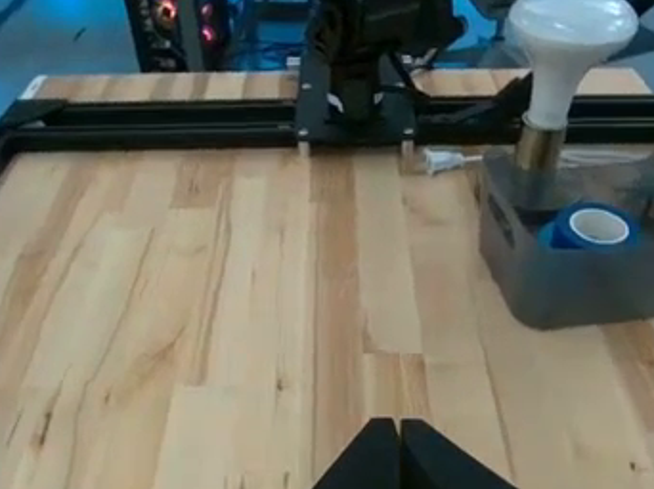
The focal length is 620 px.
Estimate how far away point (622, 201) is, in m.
0.541
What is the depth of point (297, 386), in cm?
43.1
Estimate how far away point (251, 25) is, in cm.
267.4
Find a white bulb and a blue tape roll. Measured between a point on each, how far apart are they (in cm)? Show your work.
White bulb: pixel (574, 23), depth: about 44.9 cm
Blue tape roll: pixel (591, 226), depth: about 46.8 cm
Difference across the image: about 14.6 cm
Depth difference = 46.8 - 44.9 = 1.9 cm
Total distance = sqrt(difference across the image^2 + depth difference^2) = sqrt(14.6^2 + 1.9^2) = 14.7 cm
